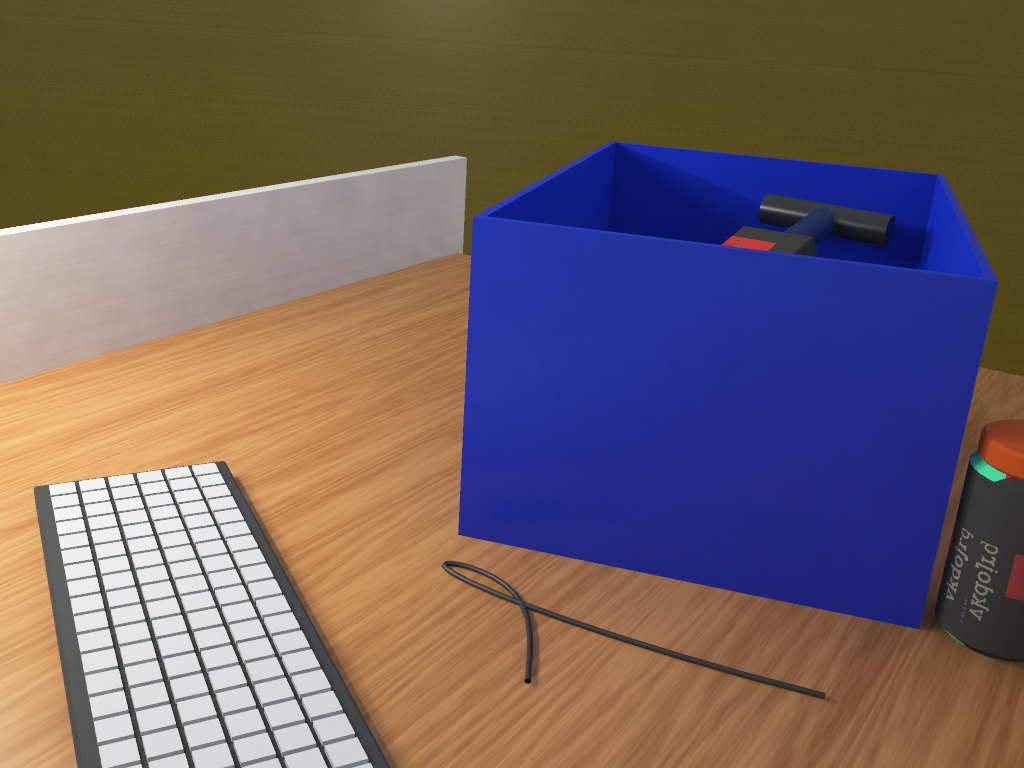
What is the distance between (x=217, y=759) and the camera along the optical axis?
48.4 centimetres

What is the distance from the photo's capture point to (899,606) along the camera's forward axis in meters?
0.650

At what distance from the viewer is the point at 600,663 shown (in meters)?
0.599

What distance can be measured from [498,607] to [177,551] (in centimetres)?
20.0

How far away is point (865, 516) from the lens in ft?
2.092

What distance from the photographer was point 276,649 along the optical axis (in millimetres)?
570

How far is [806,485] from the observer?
0.642m

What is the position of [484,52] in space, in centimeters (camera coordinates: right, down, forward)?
(-7.7, -92.3, 295.8)

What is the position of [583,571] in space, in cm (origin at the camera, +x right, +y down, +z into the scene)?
(4.7, 12.2, 69.2)

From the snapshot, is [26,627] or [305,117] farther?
[305,117]

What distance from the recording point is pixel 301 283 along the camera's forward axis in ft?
4.019

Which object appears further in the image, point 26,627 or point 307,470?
point 307,470

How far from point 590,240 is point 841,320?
15.2 centimetres

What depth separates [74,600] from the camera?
596 mm

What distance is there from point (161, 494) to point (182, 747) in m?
0.263

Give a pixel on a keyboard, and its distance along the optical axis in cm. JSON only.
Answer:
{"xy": [187, 631], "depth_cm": 58.0}

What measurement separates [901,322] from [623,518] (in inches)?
8.29

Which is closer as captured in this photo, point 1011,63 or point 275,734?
point 275,734
